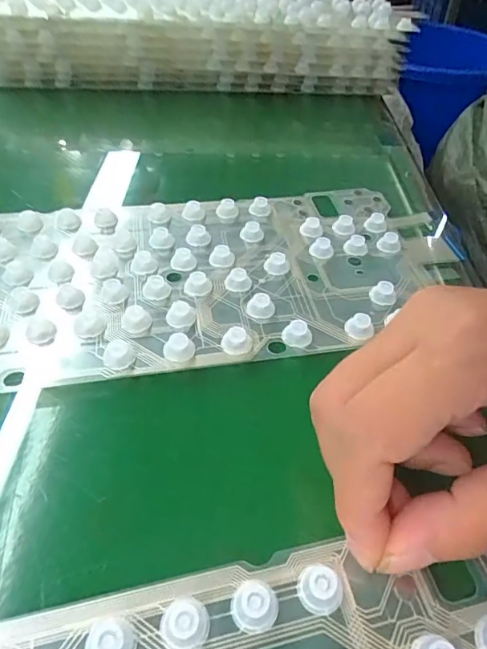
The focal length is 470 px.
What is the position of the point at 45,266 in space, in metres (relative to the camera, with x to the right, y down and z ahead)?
(-0.094, -0.028, 0.230)

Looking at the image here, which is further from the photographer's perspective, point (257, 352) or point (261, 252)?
point (261, 252)

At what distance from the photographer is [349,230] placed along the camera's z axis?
0.264m

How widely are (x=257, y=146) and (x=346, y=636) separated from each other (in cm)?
40.2

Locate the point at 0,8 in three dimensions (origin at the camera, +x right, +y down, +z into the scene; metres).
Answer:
(-0.179, -0.234, 0.354)

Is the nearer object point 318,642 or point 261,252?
point 318,642

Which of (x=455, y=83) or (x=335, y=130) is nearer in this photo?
(x=335, y=130)

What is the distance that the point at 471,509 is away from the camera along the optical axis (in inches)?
4.82

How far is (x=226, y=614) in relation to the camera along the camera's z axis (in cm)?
12.9

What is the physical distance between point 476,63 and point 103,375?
1.171 meters

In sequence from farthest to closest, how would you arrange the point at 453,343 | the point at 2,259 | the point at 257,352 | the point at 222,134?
1. the point at 222,134
2. the point at 2,259
3. the point at 257,352
4. the point at 453,343

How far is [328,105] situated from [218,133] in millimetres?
103

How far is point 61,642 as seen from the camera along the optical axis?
124mm

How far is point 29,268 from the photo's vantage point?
22.8cm

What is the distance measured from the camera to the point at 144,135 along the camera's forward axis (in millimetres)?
433

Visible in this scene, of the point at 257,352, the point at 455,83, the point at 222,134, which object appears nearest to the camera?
the point at 257,352

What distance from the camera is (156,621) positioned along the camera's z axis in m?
0.127

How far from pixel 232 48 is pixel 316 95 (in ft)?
0.277

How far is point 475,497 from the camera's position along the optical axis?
12.4 centimetres

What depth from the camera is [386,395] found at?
11.9cm

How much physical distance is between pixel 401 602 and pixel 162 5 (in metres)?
0.438

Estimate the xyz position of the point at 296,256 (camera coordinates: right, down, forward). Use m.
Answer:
(0.028, -0.036, 0.245)

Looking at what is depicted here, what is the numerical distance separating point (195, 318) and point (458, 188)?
2.886ft
